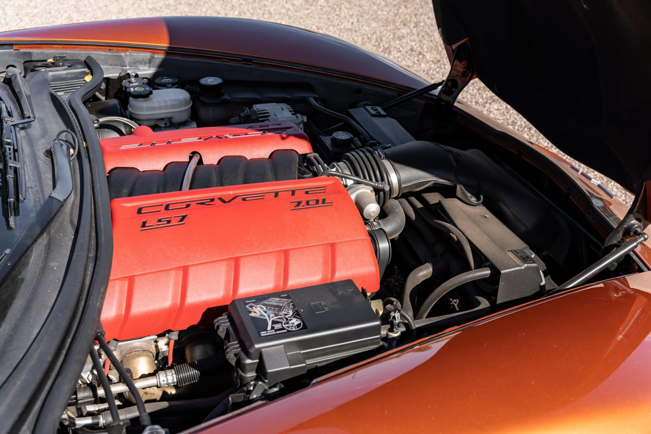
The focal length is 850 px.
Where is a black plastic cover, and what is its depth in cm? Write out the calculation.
Position in the image: (204, 174)
Opposite edges: (109, 184), (297, 165)
Size in pixels = sqrt((297 - 109)^2 + (184 - 165)^2) = 189 px
Physical size ≈ 38.1 cm
Depth = focal length * physical size / size in pixels = 850 * 38.1 / 189 = 171.3 cm
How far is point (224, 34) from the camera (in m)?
2.26
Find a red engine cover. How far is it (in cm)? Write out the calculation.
Position in the image: (229, 250)
Opposite edges: (111, 276), (363, 223)
Size in pixels = sqrt((363 - 111)^2 + (276 - 223)^2) = 258 px
Physical size ≈ 46.1 cm
Depth = focal length * physical size / size in pixels = 850 * 46.1 / 258 = 151.9 cm
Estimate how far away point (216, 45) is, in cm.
222.1
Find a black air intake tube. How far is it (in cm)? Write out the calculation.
Position in the image: (470, 176)
Opposite edges: (347, 153), (567, 229)
Size in pixels = sqrt((567 - 347)^2 + (229 - 153)^2) = 233 px
Physical size ≈ 49.0 cm
Depth = focal length * physical size / size in pixels = 850 * 49.0 / 233 = 178.8 cm
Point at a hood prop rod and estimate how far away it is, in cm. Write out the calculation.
Position in the image: (605, 262)
Opposite edges: (554, 290), (646, 235)
Size in pixels = sqrt((646 - 554)^2 + (290 - 235)^2) = 107 px
Physical size ≈ 19.7 cm
Depth = focal length * physical size / size in pixels = 850 * 19.7 / 107 = 156.5 cm
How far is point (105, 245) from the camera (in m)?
1.43
